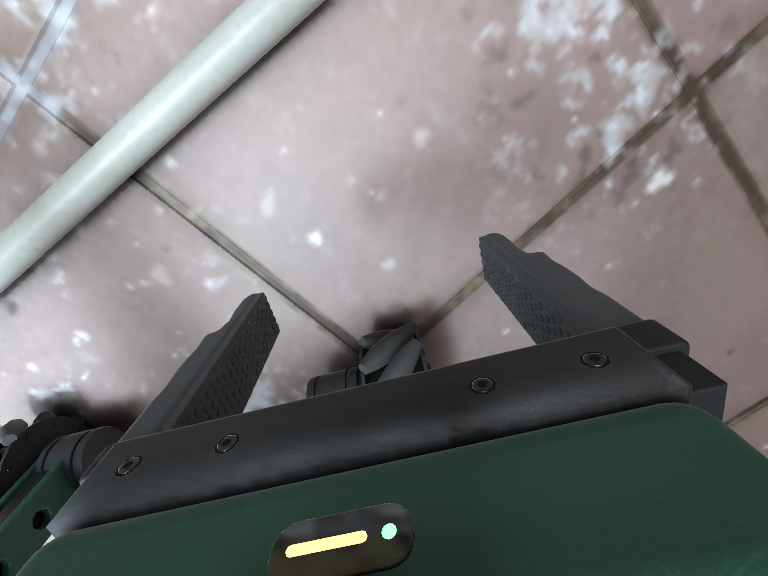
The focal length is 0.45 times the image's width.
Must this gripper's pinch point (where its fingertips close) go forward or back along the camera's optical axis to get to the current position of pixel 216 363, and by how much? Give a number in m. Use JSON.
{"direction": "back", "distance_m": 0.058}

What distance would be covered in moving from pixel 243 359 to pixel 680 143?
41.6cm

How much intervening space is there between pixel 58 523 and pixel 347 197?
309mm

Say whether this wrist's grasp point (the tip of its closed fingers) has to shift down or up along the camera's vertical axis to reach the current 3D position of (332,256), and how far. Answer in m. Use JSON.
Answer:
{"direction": "up", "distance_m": 0.031}

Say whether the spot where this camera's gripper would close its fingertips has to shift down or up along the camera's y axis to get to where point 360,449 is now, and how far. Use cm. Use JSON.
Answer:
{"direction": "down", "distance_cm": 2.8}

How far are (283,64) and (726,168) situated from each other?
42.1 cm

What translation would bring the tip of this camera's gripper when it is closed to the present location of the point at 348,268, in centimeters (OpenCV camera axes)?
(-3.2, -1.9, 18.6)

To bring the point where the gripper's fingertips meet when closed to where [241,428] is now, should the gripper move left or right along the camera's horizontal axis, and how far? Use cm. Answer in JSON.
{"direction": "left", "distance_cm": 2.4}

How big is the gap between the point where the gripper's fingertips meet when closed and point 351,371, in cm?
19.1

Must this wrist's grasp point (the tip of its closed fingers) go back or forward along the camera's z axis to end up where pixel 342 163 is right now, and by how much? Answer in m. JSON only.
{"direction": "forward", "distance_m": 0.146}

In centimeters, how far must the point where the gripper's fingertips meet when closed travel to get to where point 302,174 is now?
19.4

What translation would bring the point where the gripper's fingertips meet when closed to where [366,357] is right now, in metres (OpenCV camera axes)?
(-0.011, 0.063, 0.136)

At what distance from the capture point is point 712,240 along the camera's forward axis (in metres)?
0.375

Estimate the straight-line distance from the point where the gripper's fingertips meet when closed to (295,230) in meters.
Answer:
0.195

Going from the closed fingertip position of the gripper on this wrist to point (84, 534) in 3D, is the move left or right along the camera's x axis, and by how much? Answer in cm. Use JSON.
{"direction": "left", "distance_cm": 4.4}

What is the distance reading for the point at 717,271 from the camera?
38.9 cm

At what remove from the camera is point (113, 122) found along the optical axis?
0.311 meters

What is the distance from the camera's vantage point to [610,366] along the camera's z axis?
0.207 ft

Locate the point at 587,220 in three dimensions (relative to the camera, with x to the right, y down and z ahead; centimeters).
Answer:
(20.4, -6.8, 36.1)

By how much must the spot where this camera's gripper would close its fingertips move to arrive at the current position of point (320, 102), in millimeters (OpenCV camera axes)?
(-50, -159, 126)
